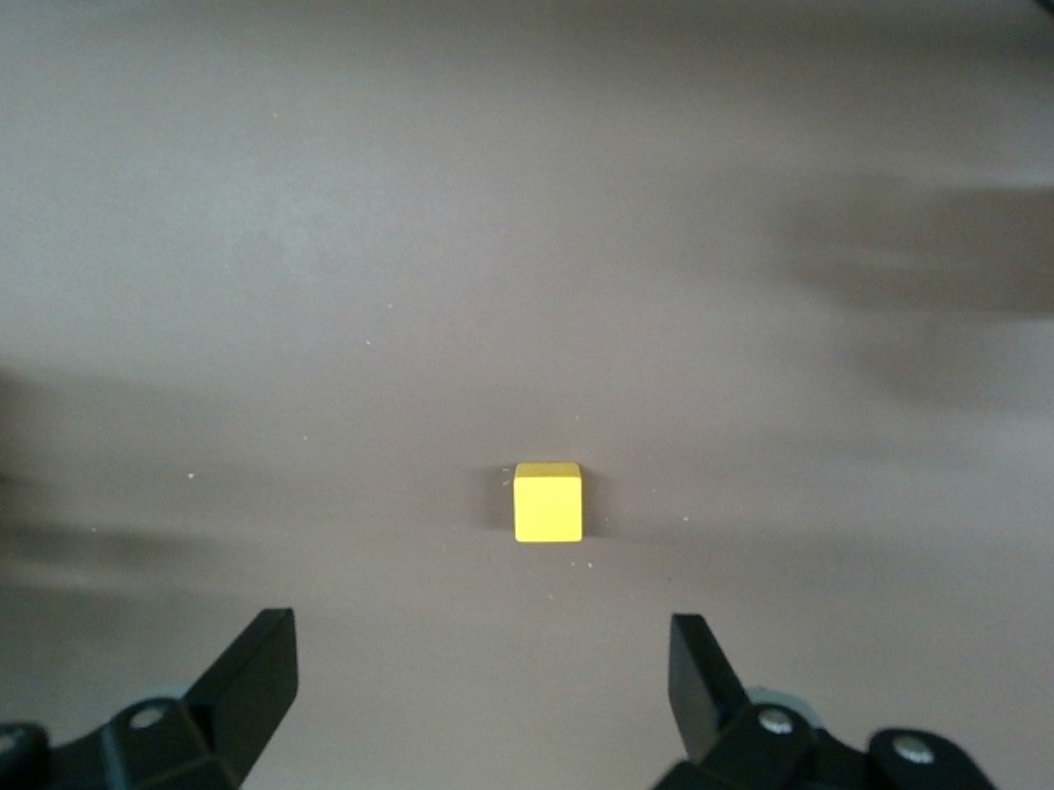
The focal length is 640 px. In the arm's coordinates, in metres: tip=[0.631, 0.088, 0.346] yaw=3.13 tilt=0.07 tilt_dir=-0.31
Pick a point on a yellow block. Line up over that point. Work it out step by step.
Yellow block: at (547, 489)
Where the gripper would land: (541, 429)
Offset right in the picture ≈ 0.005 m
Offset up in the picture ≈ -0.038 m
Picture right, in the arm's axes = (cos(yaw), sin(yaw)) = (cos(3.13), sin(3.13)) = (-1.000, 0.012)
Picture up, in the arm's axes = (-sin(yaw), cos(yaw)) = (-0.012, -1.000)
Move = offset right × picture right + offset up × picture up = 0.005 × (-1.000, 0.012) + (-0.038) × (-0.012, -1.000) = (-0.005, 0.038) m
New position = tip + move = (0.631, 0.088) + (-0.005, 0.038) = (0.626, 0.126) m
Distance to move = √((-0.005)² + 0.038²) = 0.038 m
Already lined up (within 0.02 m)? 0.038 ≥ 0.02, so no
